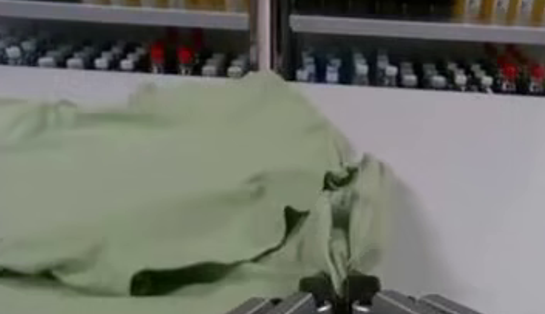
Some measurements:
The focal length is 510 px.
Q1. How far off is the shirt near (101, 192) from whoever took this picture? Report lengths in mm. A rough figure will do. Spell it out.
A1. Three hundred sixty-six millimetres

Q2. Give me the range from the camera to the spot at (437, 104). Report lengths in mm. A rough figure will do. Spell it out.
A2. Five hundred fifty-five millimetres

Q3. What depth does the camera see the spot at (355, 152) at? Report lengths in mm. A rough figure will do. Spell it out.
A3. Four hundred thirty-eight millimetres

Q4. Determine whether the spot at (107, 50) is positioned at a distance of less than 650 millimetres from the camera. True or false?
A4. False

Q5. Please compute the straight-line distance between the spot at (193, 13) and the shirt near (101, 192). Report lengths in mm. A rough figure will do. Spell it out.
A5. One thousand seventy-four millimetres

